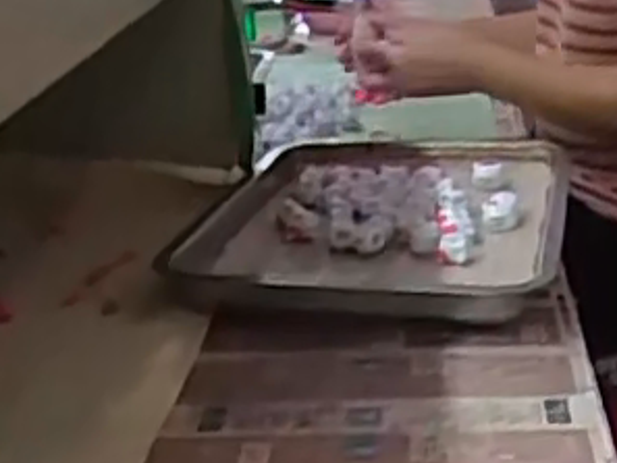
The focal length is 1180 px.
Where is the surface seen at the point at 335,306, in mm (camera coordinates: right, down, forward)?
(16, 43, 679)

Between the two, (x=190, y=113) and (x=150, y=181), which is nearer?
(x=150, y=181)

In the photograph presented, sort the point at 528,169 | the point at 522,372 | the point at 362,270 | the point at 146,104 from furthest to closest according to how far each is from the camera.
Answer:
the point at 146,104 → the point at 528,169 → the point at 362,270 → the point at 522,372

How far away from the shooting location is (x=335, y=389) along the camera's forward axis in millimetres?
643

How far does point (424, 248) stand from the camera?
766 millimetres

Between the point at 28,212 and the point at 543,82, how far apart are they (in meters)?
0.380

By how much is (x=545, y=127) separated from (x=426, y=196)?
134mm

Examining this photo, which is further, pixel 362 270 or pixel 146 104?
pixel 146 104

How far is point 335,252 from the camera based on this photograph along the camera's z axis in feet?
2.595

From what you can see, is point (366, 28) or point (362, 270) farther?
point (366, 28)

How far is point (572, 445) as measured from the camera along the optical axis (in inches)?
22.52

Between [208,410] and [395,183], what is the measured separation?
26.0 centimetres

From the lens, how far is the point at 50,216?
0.832 metres

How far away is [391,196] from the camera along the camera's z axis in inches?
32.49

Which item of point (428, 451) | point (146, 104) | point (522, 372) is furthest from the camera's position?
point (146, 104)

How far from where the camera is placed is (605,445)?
56.6 cm

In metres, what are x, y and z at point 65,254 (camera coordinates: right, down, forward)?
(-0.173, 0.016, 0.851)

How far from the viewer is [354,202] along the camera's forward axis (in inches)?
32.81

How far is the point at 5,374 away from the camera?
2.224ft

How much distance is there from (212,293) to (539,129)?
0.324 meters

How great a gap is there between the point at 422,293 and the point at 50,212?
0.303m

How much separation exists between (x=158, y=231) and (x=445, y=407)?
1.048 feet

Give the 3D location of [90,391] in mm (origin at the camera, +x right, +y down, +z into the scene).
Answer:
(-120, 88, 653)
